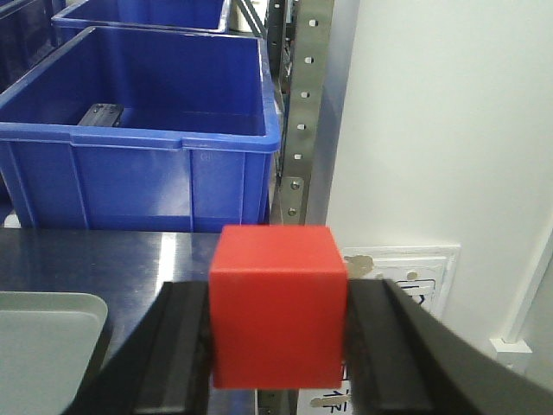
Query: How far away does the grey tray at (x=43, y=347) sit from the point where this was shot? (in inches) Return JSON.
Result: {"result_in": 14.6}
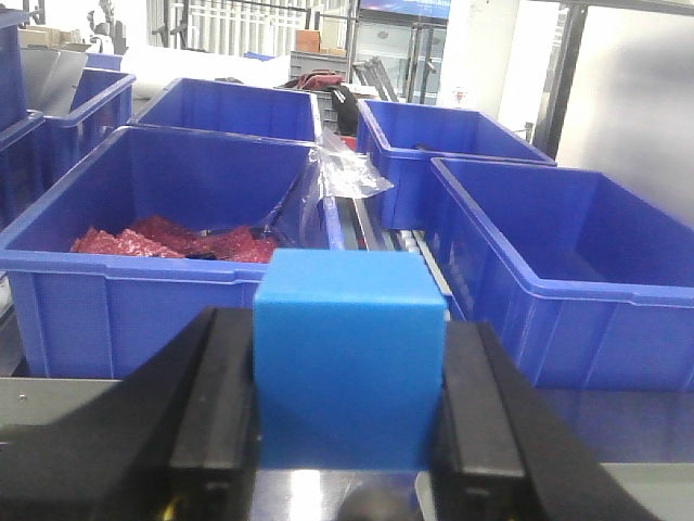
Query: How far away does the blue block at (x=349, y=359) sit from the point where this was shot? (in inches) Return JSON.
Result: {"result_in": 3.7}
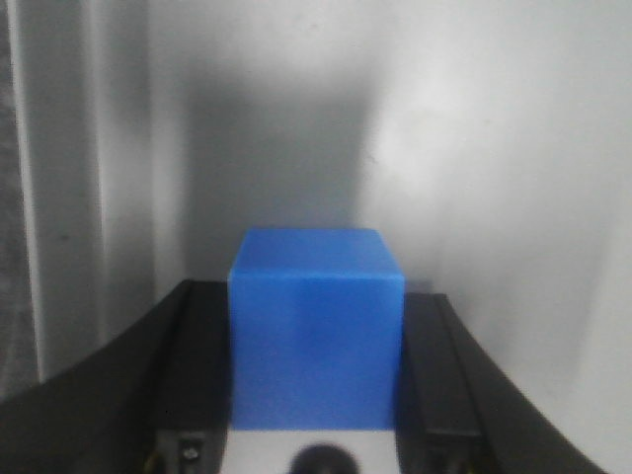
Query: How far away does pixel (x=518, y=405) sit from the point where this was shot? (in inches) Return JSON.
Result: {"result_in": 3.1}
